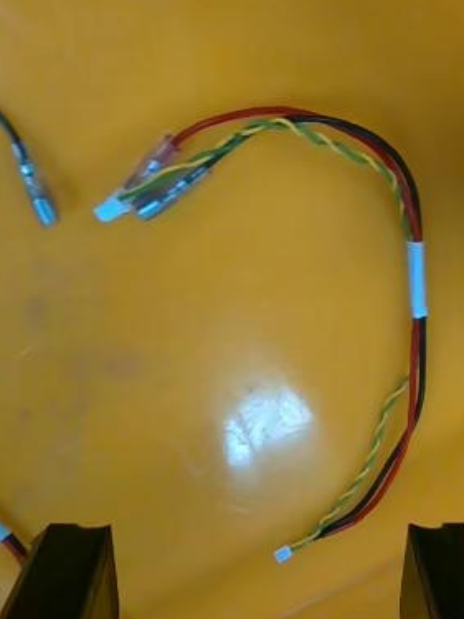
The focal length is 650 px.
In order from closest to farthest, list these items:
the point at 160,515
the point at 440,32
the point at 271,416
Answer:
the point at 440,32 → the point at 271,416 → the point at 160,515

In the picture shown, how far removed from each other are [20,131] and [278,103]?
6.3cm

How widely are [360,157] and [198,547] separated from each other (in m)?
0.151

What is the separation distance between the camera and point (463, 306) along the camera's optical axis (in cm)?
18.6

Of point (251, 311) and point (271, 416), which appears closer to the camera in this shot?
point (251, 311)

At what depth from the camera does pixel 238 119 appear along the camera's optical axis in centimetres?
15.5

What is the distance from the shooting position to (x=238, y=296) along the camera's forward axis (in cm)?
18.4

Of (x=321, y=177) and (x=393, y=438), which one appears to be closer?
(x=321, y=177)

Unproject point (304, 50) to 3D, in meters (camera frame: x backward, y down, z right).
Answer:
(-0.146, -0.061, 0.017)

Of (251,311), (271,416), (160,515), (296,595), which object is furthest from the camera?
(296,595)

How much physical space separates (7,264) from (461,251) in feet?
0.405

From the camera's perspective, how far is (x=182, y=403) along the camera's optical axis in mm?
204

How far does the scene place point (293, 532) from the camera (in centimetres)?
23.6

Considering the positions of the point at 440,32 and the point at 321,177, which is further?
the point at 321,177

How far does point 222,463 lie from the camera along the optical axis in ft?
0.715

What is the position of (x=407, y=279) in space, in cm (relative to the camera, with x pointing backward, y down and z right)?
(-18.1, -0.8, 4.9)

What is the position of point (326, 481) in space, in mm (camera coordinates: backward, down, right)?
(-223, 56, 31)

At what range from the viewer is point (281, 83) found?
151 millimetres

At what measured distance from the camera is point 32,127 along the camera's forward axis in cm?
15.6

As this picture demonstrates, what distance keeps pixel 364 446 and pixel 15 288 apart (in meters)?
0.118

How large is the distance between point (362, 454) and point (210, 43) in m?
0.138

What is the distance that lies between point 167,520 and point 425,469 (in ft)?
0.290

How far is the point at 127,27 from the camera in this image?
0.143 metres
